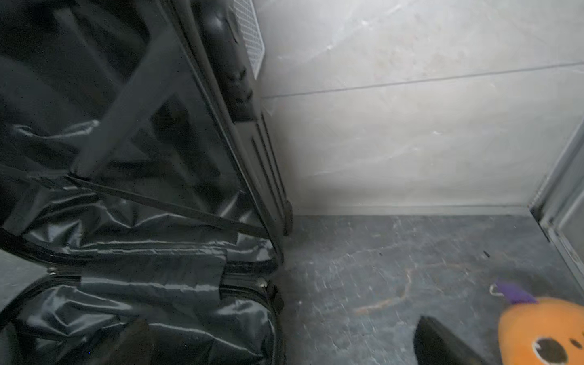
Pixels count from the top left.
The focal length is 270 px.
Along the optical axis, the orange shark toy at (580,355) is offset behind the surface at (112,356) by 18 cm.
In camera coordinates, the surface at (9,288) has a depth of 53 cm.
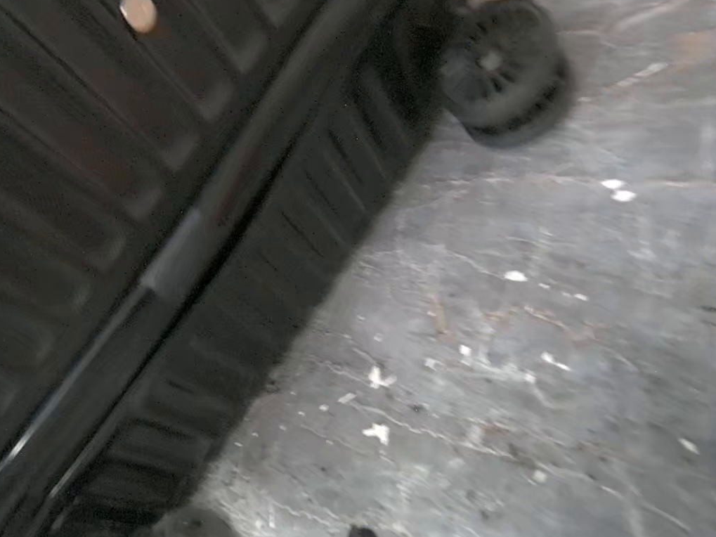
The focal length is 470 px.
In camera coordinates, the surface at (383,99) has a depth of 25 cm.
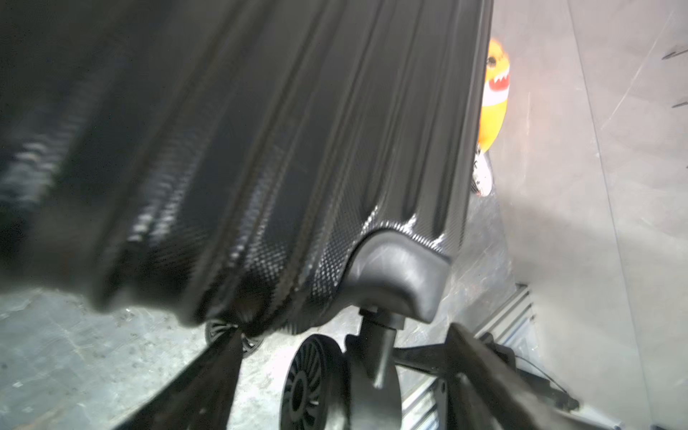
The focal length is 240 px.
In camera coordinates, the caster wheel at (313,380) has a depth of 12 cm.
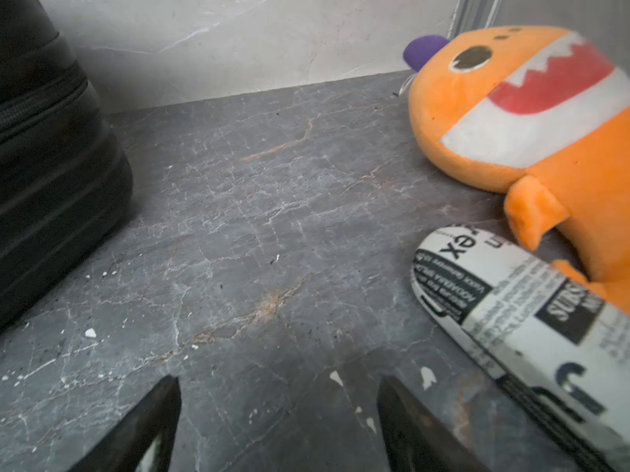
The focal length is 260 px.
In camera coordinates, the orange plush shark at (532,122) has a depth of 17 cm.
